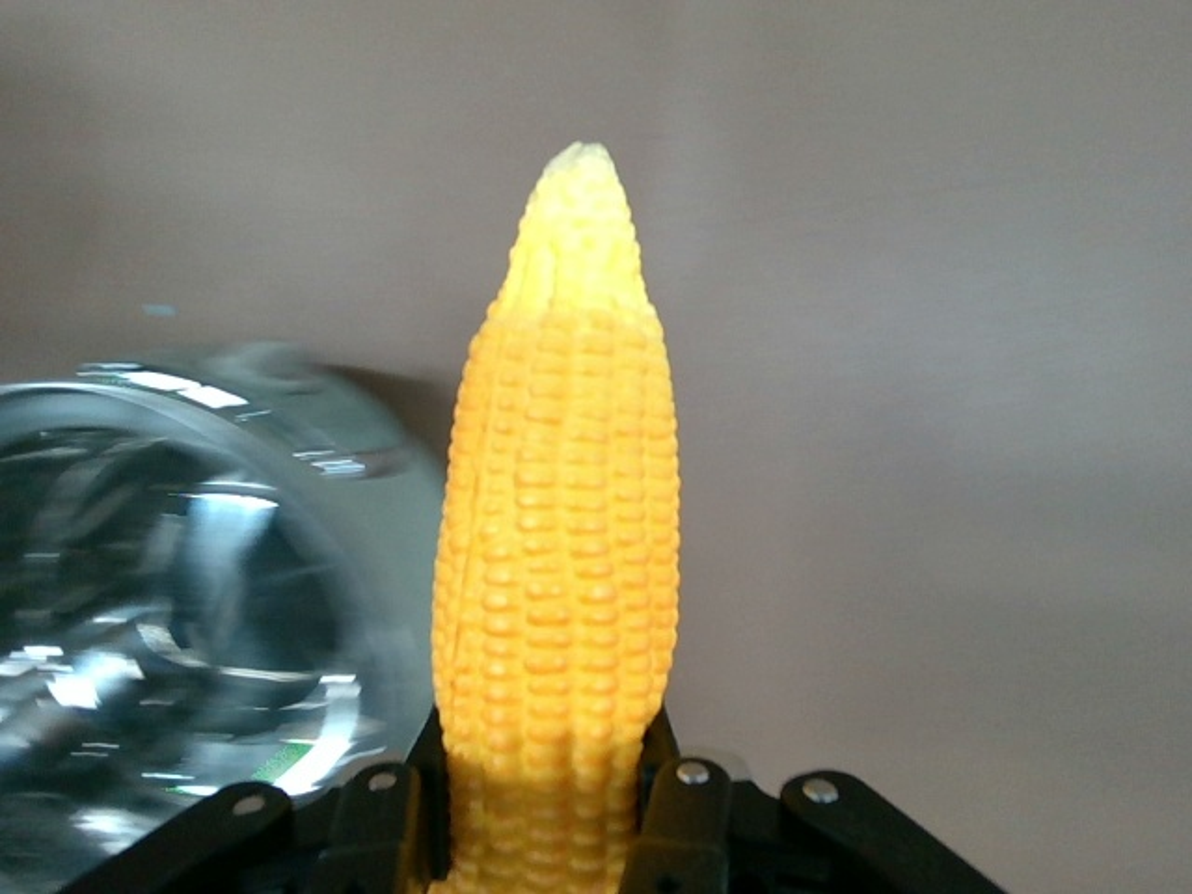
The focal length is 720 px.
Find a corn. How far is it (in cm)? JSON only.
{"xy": [555, 567], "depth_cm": 12.2}
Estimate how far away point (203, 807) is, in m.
0.107
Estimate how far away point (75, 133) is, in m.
0.374
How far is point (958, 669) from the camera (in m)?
0.370
